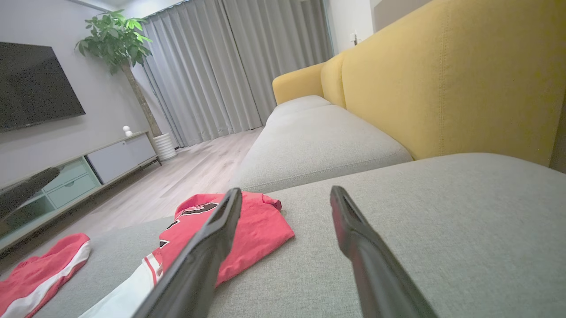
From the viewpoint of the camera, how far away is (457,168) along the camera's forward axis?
359 millimetres

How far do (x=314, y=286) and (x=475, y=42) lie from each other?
0.555 metres

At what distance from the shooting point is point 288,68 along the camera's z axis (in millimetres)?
3345

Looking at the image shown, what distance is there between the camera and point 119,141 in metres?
2.322

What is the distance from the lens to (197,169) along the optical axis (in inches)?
88.41

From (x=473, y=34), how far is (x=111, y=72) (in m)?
3.687

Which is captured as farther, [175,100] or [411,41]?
[175,100]

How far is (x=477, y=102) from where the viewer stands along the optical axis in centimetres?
45.6

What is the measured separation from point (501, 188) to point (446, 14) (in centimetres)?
38.6

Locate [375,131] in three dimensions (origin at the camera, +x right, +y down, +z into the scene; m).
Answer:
(0.311, -0.153, 0.733)

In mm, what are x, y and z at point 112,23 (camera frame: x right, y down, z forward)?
(-2059, -1853, 2508)

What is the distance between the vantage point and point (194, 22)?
124.25 inches

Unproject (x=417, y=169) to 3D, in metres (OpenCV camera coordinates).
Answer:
(0.242, -0.013, 0.389)

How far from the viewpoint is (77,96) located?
7.490 ft

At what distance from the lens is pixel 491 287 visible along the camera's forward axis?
0.175 meters

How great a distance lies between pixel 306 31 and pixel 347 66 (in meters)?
2.415

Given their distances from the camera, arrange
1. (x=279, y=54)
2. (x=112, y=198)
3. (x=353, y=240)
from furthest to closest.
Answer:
1. (x=279, y=54)
2. (x=112, y=198)
3. (x=353, y=240)

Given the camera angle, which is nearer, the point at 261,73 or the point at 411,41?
the point at 411,41

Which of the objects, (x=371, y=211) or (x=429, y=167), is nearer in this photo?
(x=371, y=211)

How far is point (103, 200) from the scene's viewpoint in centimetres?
213.9

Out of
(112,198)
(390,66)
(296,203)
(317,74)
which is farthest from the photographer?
(317,74)

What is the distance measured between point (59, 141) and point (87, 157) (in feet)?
1.375

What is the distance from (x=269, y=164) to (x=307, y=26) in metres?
3.275
